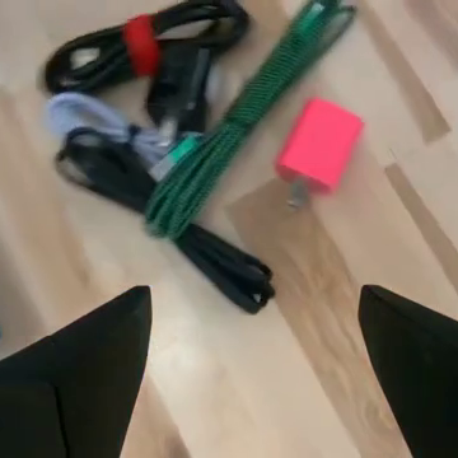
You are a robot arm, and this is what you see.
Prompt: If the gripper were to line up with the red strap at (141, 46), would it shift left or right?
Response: Left

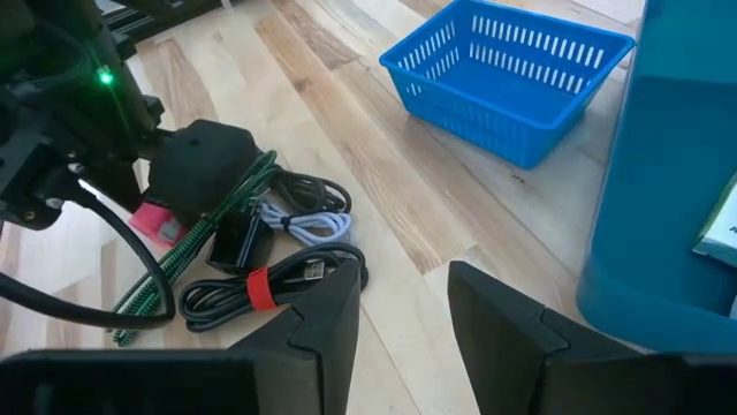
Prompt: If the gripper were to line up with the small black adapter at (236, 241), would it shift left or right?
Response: Left

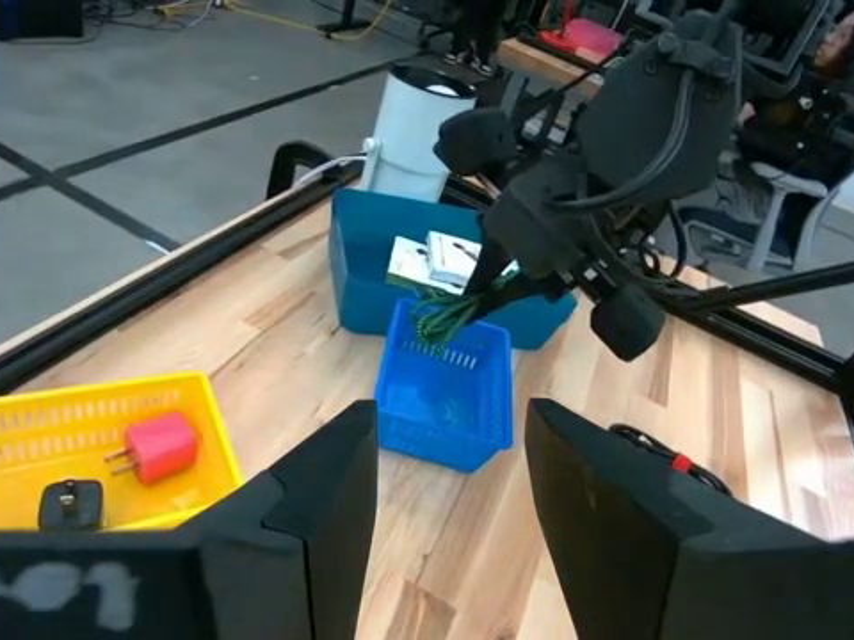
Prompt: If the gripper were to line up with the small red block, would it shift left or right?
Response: Left

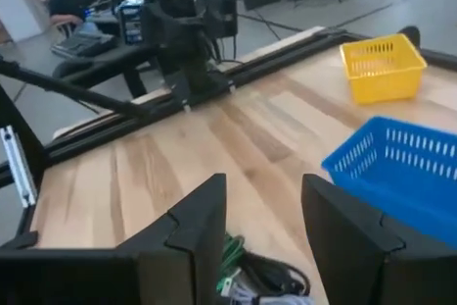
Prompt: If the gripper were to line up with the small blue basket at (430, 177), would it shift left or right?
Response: Right

